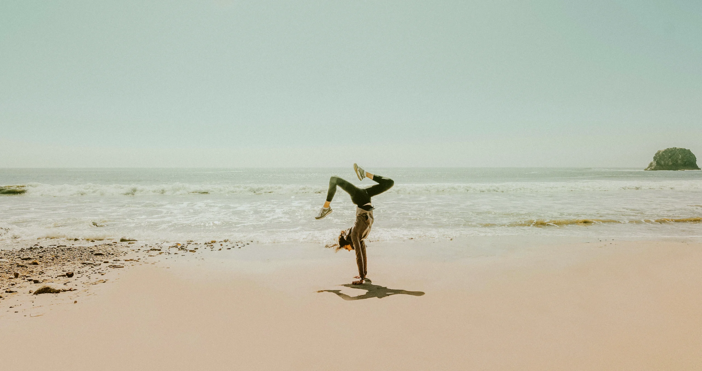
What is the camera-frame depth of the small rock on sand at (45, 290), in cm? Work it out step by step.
Opposite edges: (34, 292), (60, 290)
Real span across the view ≈ 37.5 cm
Span in pixels = sqrt((60 - 34)^2 + (292 - 290)^2) = 26 px
Focal length ≈ 310 px
Distance from the camera = focal length * real span / span in pixels = 310 * 37.5 / 26 = 447.1 cm
